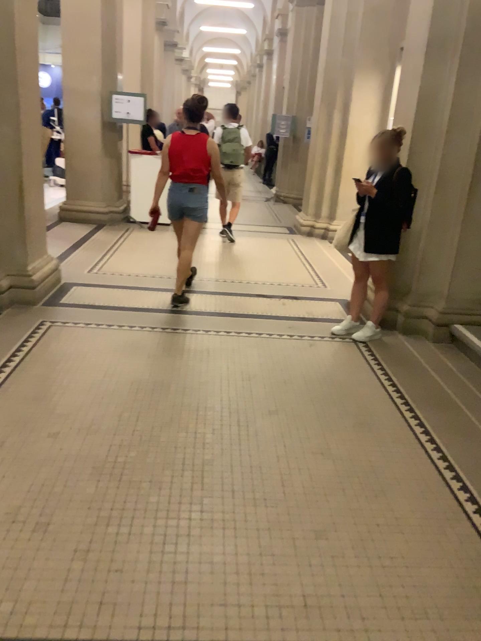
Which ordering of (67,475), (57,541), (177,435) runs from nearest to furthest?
(57,541) < (67,475) < (177,435)

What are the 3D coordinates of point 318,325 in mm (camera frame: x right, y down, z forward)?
(635, 97, 4328)

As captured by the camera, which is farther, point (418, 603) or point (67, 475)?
point (67, 475)

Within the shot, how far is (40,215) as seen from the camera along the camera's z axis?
4375 millimetres

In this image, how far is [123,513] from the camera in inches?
81.8

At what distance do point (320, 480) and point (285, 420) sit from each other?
52 cm

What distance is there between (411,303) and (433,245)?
1.67ft

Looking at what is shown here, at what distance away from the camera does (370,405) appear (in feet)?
10.2

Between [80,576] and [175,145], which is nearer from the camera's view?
[80,576]

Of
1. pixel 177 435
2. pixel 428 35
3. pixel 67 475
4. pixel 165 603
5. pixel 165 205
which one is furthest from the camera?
pixel 165 205

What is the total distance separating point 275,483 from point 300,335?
1875 millimetres

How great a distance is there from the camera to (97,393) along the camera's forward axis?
2996 millimetres

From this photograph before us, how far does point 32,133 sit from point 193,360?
221cm

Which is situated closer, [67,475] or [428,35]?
[67,475]

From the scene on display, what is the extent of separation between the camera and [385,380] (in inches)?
136

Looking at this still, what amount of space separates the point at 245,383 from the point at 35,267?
2195mm

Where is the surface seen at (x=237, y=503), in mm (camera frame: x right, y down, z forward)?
(-6, 777, 2193)

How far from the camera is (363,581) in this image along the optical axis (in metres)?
1.85

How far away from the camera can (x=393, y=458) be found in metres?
2.59

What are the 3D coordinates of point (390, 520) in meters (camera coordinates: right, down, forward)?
(0.61, 0.83, 2.15)

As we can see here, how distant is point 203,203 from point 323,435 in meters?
2.41

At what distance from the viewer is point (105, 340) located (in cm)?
374

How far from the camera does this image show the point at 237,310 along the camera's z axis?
4531mm
